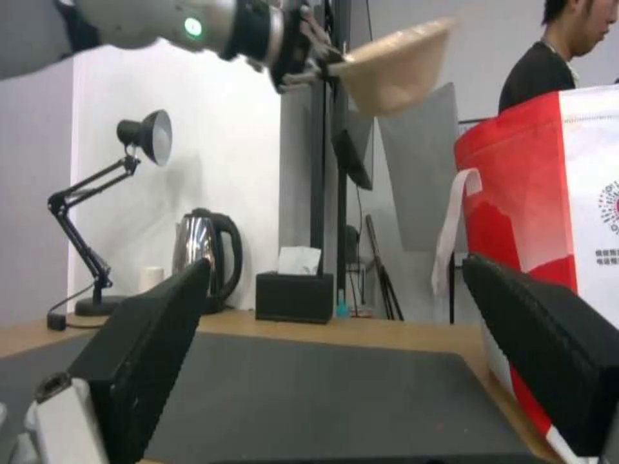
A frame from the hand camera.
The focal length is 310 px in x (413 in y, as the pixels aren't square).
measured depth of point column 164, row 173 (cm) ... 106.9
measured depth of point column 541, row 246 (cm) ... 30.3
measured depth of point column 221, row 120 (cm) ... 101.2
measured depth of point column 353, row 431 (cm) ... 34.0
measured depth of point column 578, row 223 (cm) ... 28.5
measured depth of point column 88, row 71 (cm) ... 114.9
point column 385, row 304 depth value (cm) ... 286.5
